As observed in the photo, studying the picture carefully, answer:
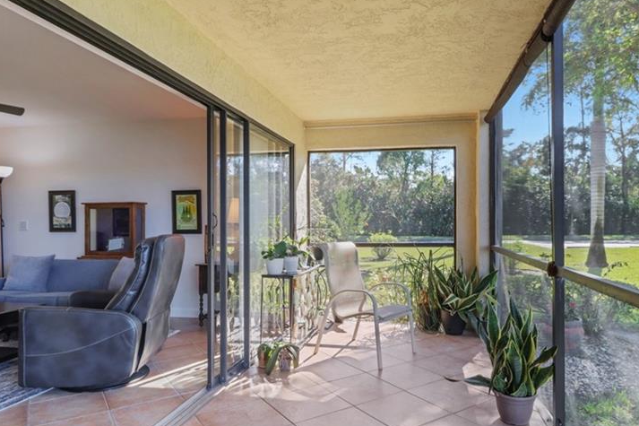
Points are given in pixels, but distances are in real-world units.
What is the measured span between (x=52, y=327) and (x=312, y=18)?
2632 mm

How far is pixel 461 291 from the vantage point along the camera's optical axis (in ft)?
13.2

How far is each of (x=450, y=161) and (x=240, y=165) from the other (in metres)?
2.58

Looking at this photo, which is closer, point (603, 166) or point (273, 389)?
point (603, 166)

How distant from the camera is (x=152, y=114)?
16.6 feet

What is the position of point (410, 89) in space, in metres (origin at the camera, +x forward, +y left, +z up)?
(3.70, -0.84, 1.12)

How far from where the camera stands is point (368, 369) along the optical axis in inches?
124

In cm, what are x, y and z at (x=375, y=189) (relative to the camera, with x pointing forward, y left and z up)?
(497, -72, 27)

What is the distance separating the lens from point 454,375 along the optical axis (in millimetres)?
2928

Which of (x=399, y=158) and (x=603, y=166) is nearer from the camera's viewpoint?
(x=603, y=166)

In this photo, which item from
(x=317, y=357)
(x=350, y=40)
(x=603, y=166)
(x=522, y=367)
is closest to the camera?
(x=603, y=166)

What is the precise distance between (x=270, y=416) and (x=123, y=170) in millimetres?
4145

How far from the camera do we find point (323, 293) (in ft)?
15.2

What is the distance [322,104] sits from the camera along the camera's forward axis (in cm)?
422

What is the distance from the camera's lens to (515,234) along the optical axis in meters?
3.24

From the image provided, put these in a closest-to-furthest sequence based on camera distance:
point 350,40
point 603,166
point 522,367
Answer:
1. point 603,166
2. point 522,367
3. point 350,40

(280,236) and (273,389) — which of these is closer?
(273,389)

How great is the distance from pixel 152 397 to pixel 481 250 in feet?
11.0

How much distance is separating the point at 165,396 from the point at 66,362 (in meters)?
0.72

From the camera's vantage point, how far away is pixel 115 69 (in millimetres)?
3630

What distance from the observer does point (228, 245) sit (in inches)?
119

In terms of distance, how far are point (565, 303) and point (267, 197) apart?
105 inches

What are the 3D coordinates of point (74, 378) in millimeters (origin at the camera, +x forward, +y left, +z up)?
(2849, 1668, -1145)
